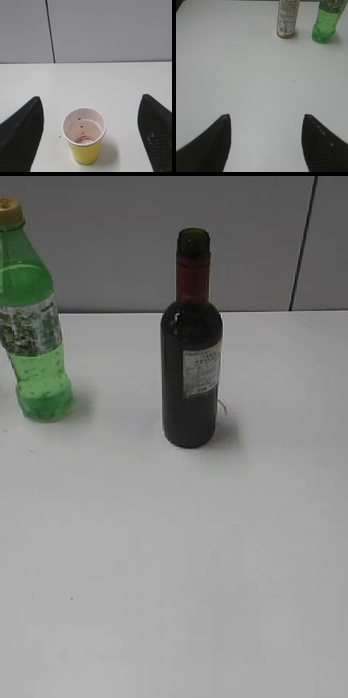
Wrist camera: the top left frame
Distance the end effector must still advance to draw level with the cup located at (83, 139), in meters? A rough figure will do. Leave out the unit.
0.17

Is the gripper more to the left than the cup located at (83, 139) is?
No.

